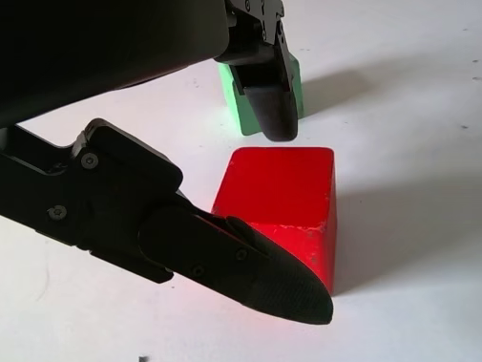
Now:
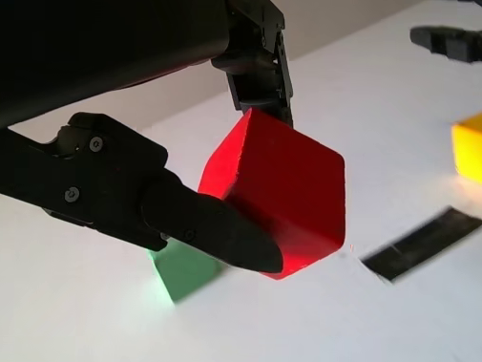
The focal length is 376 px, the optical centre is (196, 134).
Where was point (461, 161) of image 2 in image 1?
out of view
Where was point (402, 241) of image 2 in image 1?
out of view
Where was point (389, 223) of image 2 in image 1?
out of view
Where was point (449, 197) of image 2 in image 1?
out of view
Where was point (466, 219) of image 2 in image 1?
out of view
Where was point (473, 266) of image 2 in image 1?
out of view
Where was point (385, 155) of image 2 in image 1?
out of view
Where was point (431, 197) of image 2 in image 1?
out of view
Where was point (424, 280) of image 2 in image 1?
out of view
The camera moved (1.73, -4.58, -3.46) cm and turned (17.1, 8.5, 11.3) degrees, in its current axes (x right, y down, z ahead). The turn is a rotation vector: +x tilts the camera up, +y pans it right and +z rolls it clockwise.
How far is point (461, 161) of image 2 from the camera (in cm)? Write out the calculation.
In image 1: out of view, so can't triangulate
Depth by eye ≈ 30.3 cm
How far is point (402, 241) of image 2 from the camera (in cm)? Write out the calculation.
In image 1: out of view, so can't triangulate
Depth by eye ≈ 27.3 cm
